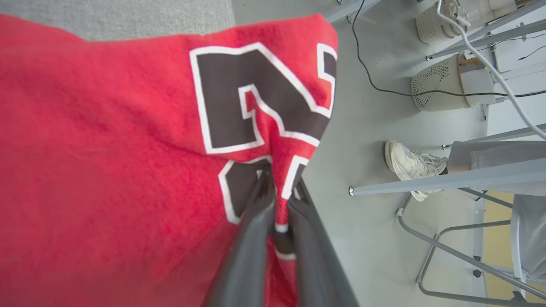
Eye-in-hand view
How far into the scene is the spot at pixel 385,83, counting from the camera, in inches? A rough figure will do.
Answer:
~35 in.
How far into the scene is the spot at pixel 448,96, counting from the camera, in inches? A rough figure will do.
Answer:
~35 in.
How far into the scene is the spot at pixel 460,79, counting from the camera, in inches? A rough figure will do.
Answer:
~33 in.
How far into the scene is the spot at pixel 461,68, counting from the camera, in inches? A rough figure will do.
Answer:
~32 in.
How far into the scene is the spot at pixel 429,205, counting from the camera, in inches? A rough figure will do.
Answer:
~39 in.
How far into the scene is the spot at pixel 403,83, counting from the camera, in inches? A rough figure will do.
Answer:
~38 in.
